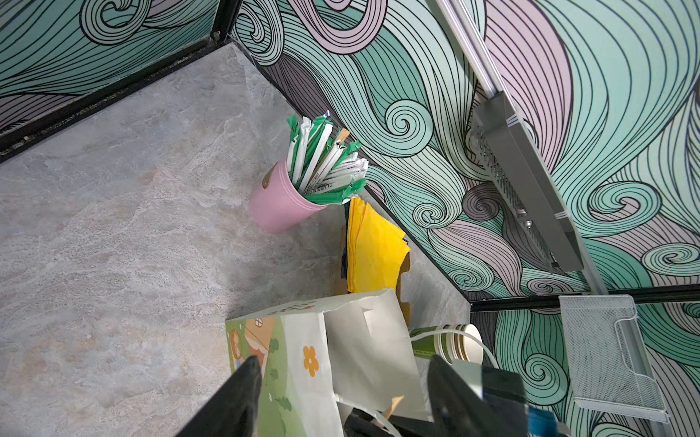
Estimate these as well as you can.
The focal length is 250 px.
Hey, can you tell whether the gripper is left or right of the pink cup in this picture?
right
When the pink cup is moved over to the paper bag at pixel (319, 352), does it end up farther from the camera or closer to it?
closer
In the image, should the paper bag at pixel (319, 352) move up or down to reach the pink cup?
up
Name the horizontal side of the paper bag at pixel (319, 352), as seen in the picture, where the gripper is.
right
